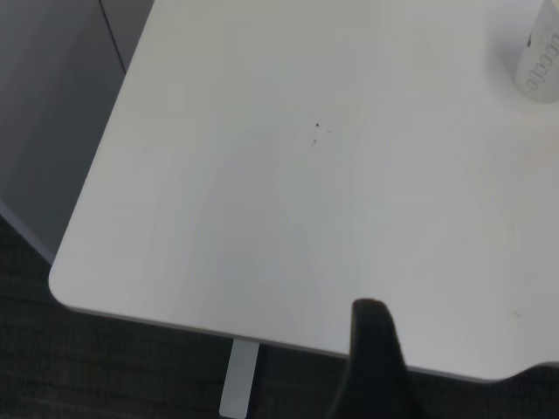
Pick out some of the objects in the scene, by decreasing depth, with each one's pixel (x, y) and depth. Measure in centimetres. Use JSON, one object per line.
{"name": "gray cabinet", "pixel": [62, 75], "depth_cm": 93.9}
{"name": "white paper cup", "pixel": [537, 74], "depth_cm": 55.9}

